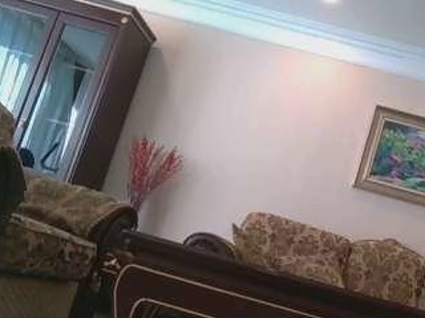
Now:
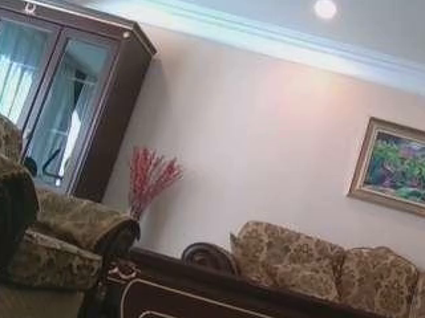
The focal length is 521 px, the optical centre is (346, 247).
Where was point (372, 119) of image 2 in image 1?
[379, 108]
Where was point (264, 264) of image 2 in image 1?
[268, 256]
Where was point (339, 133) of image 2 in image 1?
[344, 122]
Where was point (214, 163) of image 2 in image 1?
[216, 154]
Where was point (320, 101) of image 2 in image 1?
[325, 89]
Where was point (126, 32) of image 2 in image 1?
[124, 17]
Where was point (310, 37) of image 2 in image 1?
[314, 24]
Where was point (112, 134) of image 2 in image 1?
[110, 123]
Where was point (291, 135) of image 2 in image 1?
[295, 125]
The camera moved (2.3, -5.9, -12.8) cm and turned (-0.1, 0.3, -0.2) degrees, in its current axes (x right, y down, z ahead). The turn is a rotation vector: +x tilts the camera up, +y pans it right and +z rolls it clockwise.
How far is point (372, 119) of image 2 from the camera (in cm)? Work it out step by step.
Match in image 1: (379, 108)
Lens distortion: small
With the camera's turn undone = (379, 108) rotated by (0.1, -0.3, 0.2) degrees = (377, 107)
Parallax in y = 107 - 119 = -12 px
Pixels from centre = 107 - 247 = -140 px
Depth = (focal length × move down - pixels from centre × move ahead) / parallax = (521 × (-5.9) - (-140) × (-12.8)) / (-12) = (-3073.9 - 1792) / (-12) = -4865.9 / (-12) = 405.5 cm
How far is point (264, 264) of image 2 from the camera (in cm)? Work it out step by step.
Match in image 1: (268, 256)
Lens distortion: small
With the camera's turn undone = (268, 256) rotated by (0.1, -0.3, 0.2) degrees = (265, 255)
Parallax in y = 255 - 264 = -9 px, too small to triangulate
Estimated depth ≈ 333.2 cm
